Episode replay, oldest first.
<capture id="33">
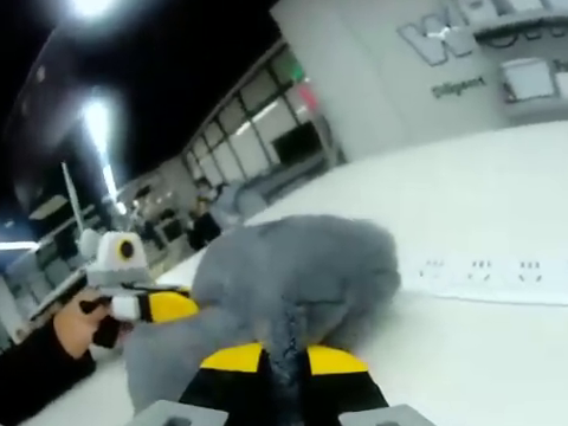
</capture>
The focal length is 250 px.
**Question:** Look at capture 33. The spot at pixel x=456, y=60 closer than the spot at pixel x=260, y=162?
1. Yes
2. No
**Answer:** 1

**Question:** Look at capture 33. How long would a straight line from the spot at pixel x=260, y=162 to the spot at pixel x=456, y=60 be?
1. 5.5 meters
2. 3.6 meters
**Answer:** 2

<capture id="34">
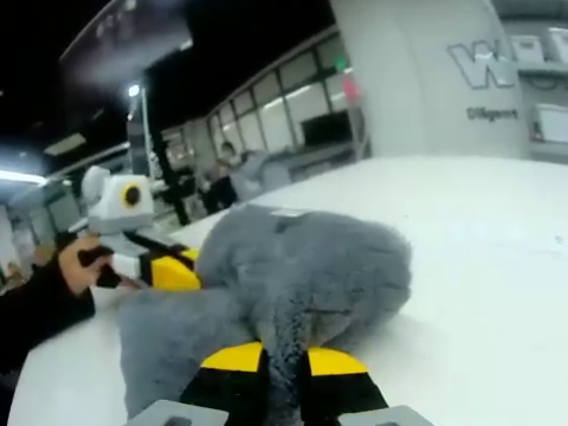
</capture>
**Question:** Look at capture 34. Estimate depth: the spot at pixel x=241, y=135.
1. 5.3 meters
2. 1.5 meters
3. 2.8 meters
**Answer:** 1

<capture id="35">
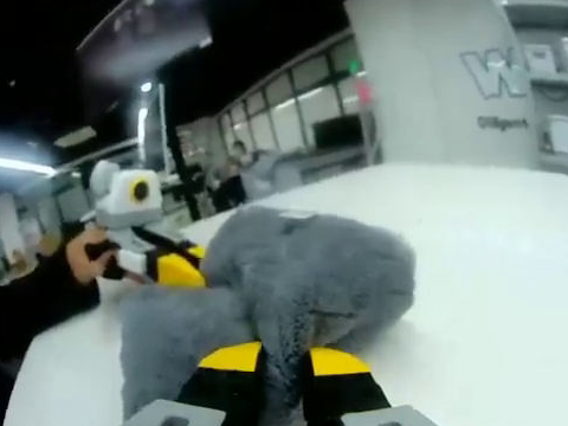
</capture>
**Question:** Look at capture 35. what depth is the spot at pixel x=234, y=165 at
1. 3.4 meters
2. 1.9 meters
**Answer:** 1

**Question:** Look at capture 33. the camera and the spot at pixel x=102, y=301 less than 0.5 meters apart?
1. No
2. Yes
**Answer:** 2

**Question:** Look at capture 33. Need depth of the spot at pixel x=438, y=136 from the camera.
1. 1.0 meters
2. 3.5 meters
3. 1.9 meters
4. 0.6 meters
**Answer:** 3

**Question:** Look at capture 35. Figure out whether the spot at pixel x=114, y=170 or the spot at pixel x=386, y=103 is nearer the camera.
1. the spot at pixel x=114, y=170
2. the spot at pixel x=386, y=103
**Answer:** 1

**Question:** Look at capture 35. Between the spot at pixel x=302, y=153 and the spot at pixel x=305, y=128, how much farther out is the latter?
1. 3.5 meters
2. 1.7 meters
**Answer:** 2

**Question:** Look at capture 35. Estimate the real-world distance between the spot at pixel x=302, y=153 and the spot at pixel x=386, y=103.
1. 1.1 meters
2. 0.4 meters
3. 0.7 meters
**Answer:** 1

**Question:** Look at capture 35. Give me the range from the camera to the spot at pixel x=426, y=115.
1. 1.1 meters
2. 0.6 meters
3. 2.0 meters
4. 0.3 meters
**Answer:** 3

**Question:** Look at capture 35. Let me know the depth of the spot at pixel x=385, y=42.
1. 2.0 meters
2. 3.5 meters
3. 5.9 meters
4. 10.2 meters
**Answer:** 1

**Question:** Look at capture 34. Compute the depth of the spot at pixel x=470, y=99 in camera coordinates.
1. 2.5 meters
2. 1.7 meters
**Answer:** 2

